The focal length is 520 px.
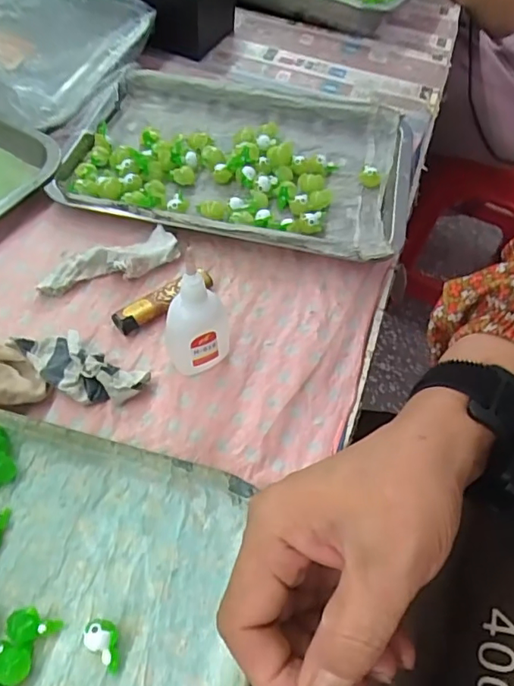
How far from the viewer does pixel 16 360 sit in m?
0.355

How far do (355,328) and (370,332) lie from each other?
0.043 feet

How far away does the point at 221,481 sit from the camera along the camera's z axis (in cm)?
30.8

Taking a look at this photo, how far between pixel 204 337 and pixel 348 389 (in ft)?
0.375

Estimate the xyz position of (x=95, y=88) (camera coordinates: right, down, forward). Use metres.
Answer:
(-0.157, -0.247, 0.507)

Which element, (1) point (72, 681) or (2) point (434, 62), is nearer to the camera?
(1) point (72, 681)

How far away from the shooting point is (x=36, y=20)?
1.760ft

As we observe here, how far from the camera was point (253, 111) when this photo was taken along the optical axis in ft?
1.733

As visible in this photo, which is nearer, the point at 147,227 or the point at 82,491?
the point at 82,491

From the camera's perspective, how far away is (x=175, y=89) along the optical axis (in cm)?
53.7

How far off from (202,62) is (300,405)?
41.7cm

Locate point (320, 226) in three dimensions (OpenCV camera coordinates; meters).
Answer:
(0.054, -0.100, 0.448)

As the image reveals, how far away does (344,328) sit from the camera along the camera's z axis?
0.407 metres

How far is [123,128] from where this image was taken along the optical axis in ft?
1.709

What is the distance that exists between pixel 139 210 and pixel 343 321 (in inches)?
7.45

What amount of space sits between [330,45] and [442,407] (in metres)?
0.539

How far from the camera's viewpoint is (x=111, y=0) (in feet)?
1.773

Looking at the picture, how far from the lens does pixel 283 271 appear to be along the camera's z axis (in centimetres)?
43.1

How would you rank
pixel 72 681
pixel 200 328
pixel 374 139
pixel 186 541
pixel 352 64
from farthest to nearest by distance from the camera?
pixel 352 64, pixel 374 139, pixel 200 328, pixel 186 541, pixel 72 681

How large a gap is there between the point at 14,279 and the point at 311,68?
39.8cm

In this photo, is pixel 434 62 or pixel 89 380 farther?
pixel 434 62

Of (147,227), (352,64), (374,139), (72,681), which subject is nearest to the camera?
(72,681)

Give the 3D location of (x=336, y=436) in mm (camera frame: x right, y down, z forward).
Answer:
(55, 65, 360)
